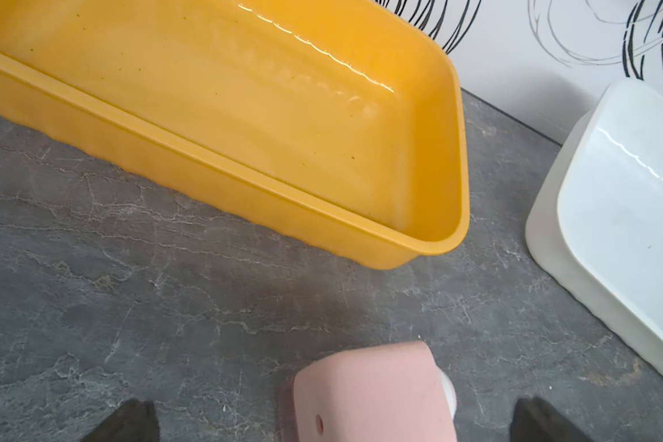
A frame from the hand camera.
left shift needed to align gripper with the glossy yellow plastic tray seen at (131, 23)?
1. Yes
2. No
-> 1
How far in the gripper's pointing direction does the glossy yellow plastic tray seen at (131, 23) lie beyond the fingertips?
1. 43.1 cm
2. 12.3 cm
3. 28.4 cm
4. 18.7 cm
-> 3
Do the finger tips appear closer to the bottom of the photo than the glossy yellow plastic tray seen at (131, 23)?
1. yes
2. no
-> 1
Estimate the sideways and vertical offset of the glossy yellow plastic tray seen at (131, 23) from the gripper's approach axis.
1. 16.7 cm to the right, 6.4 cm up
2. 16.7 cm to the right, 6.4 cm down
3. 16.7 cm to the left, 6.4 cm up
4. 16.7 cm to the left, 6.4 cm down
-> 3
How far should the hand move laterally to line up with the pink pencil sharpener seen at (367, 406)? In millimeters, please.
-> 16 mm to the right
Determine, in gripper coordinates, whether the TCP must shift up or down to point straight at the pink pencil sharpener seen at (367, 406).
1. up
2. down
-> 2
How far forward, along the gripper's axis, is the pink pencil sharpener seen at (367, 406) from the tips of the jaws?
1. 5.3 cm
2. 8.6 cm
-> 1
